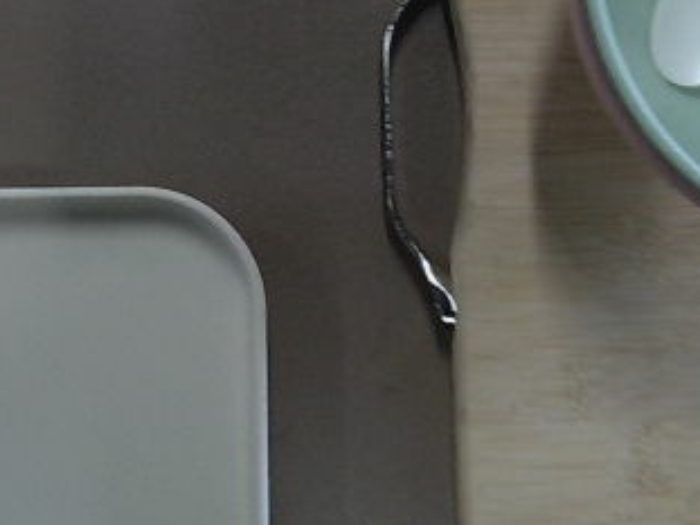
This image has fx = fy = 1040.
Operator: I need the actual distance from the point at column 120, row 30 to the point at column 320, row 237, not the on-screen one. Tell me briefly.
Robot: Around 82 mm.
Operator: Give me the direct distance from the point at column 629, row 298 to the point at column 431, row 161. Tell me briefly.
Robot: Close to 66 mm.
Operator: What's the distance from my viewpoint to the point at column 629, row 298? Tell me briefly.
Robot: 286 mm from the camera.
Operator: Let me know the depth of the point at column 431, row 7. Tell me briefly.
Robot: Depth: 292 mm.
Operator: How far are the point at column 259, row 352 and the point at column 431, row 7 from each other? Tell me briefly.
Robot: Somewhere around 109 mm.
